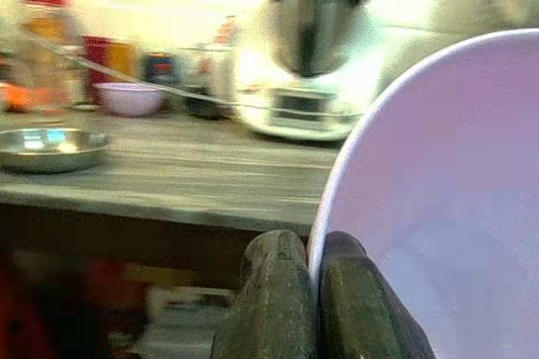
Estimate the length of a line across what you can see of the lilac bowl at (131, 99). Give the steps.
Physical size: about 13.3 cm
Edges: (100, 98), (161, 101)
Size in the image = sqrt((161 - 100)^2 + (101 - 98)^2) = 61 px
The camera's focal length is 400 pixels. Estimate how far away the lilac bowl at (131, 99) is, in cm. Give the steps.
Distance = focal length * physical size / size in the image = 400 * 13.3 / 61 = 87.2 cm
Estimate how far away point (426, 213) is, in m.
0.126
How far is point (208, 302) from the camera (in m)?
1.027
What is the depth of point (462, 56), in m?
0.091
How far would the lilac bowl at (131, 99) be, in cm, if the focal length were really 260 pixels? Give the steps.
Distance = focal length * physical size / size in the image = 260 * 13.3 / 61 = 56.7 cm
